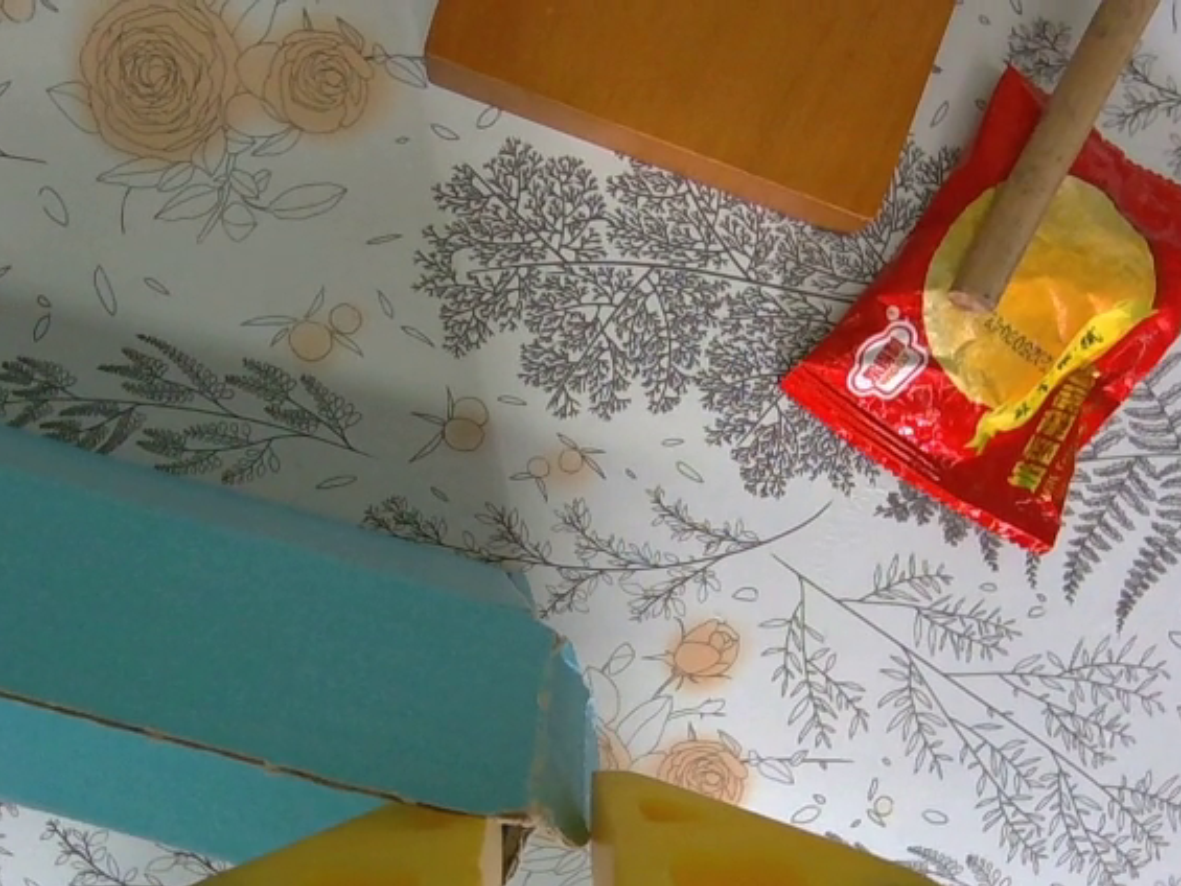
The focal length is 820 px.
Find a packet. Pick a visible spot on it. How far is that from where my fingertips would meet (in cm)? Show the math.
Where the fingertips would meet: at (547, 811), depth: about 9.3 cm
Packet: at (979, 406), depth: about 21.5 cm
Forward = object depth - fingertip depth = 21.5 - 9.3 = 12.2 cm
Right of the fingertips: about 11.6 cm
Down from the fingertips: about -6.1 cm
Distance = sqrt(forward^2 + right^2 + down^2) = sqrt(12.2^2 + 11.6^2 + (-6.1)^2) = 17.9 cm
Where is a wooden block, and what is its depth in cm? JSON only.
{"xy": [778, 103], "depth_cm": 20.0}
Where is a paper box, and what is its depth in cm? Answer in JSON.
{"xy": [109, 642], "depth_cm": 8.7}
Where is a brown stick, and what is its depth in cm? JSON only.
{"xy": [1085, 92], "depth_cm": 19.4}
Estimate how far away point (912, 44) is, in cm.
20.0
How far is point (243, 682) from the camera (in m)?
0.086
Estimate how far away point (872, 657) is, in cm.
23.7
